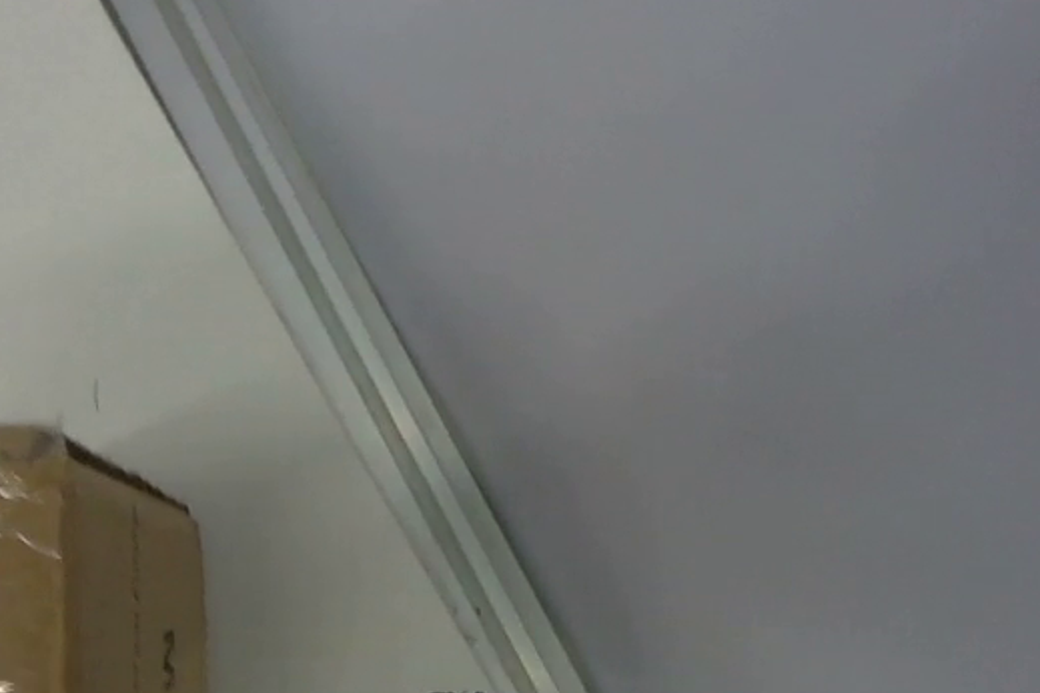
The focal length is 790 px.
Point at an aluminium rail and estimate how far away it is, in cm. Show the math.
Pixel: (341, 355)
Edge pixels: (302, 354), (382, 308)
Apparent span = √((382 - 302)² + (354 - 308)²) = 92 px
Physical span ≈ 4.5 cm
Depth = focal length · physical span / apparent span = 790 · 4.5 / 92 = 38.6 cm
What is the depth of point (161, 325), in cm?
35.6
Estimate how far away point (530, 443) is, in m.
0.379
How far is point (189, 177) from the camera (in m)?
0.369
